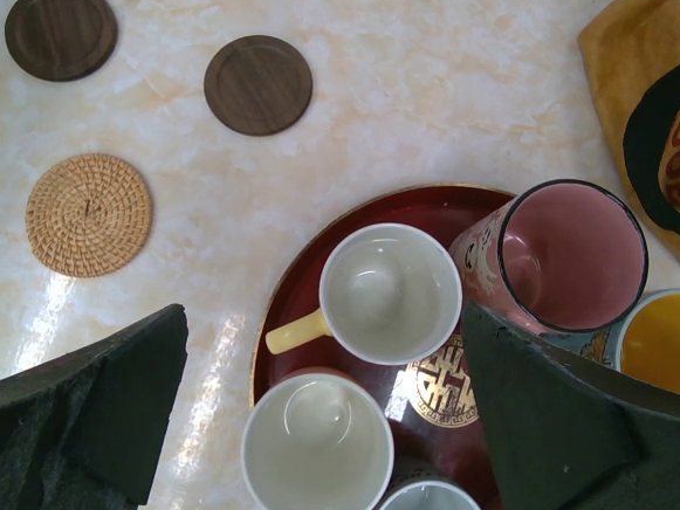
How far off is the spot at pixel column 79, row 32 from whoever took this picture? Tell me briefly.
14.9 inches.
From the camera, how far is the spot at pixel column 313, row 80? Answer in a sentence.
The spot at pixel column 313, row 80 sits about 15.3 inches away.
I want to know how far the spot at pixel column 148, row 379 is from the camera. Answer in a sentence.
The camera is 4.5 inches from the spot at pixel column 148, row 379.
The spot at pixel column 71, row 45 — depth? Tell me briefly.
Roughly 14.8 inches from the viewpoint.
How distant is the spot at pixel column 71, row 45 from the spot at pixel column 79, row 32? Tell me briefly.
Roughly 0.5 inches in a straight line.
Would the spot at pixel column 241, row 326 be more than 6 inches from the camera in this shot? Return a boolean.
true
How long would a straight line from the spot at pixel column 34, row 135 to the spot at pixel column 241, row 326 be? Tell me briefly.
Around 9.1 inches.
Is it more than 7.5 inches from the camera to the spot at pixel column 34, row 135? Return a boolean.
true
